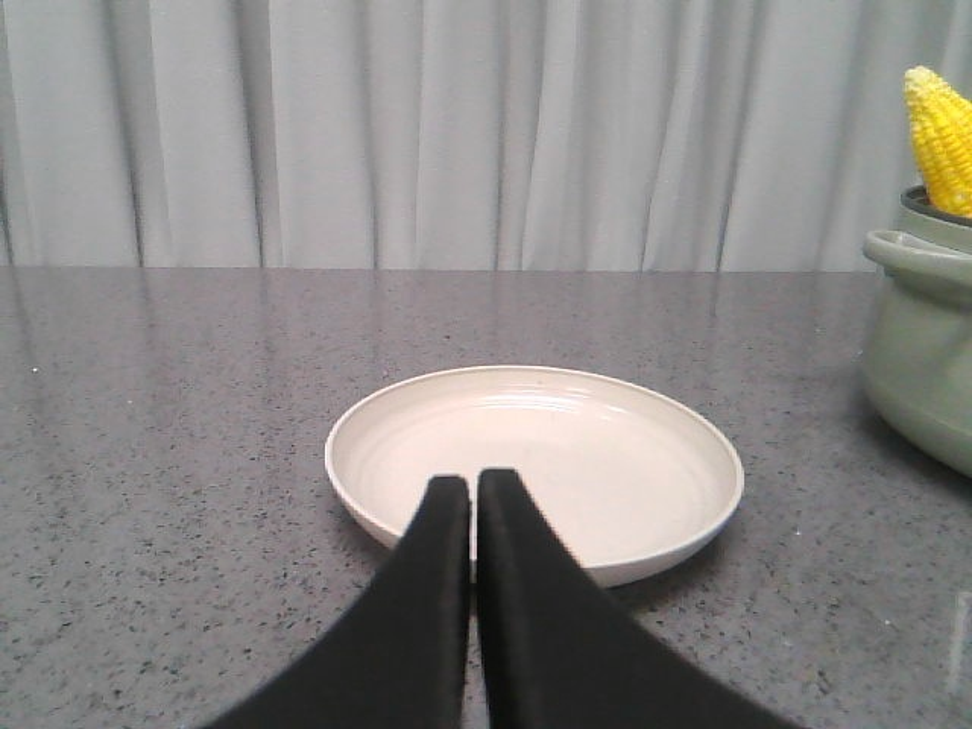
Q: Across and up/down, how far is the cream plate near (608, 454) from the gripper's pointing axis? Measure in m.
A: Go 0.078 m to the right and 0.136 m down.
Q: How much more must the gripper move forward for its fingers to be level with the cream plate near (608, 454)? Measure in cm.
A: 24.6 cm from the fingertips.
